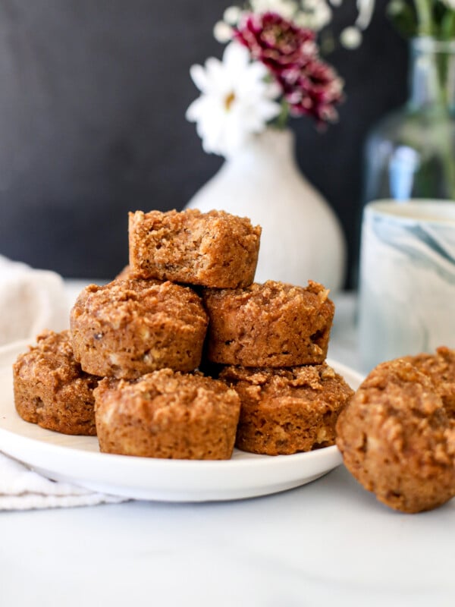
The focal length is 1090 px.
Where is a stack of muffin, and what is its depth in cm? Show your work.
Position in the image: (184, 338)
Opposite edges: (16, 363), (327, 342)
Size in pixels = sqrt((327 - 16)**2 + (363 - 342)**2) = 312 px
True size ~ 16.0 cm
Depth = focal length * true size / size in pixels = 1090 * 16.0 / 312 = 55.9 cm
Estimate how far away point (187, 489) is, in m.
0.52
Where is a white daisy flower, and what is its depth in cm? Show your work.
Position in the image: (231, 101)
Opposite edges: (219, 154), (243, 48)
Size in pixels = sqrt((243 - 219)**2 + (154 - 48)**2) = 109 px
True size ~ 7.5 cm
Depth = focal length * true size / size in pixels = 1090 * 7.5 / 109 = 75.0 cm
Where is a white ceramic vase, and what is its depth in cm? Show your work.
Position in the image: (279, 212)
Opposite edges: (236, 152), (337, 289)
Size in pixels = sqrt((337 - 236)**2 + (289 - 152)**2) = 170 px
True size ~ 12.0 cm
Depth = focal length * true size / size in pixels = 1090 * 12.0 / 170 = 76.9 cm
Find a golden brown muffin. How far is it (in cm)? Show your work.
Position in the image: (167, 416)
Opposite edges: (96, 413), (237, 419)
Size in pixels = sqrt((237 - 96)**2 + (419 - 413)**2) = 141 px
True size ~ 6.8 cm
Depth = focal length * true size / size in pixels = 1090 * 6.8 / 141 = 52.6 cm
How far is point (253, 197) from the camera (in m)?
0.77
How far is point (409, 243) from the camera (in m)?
0.68
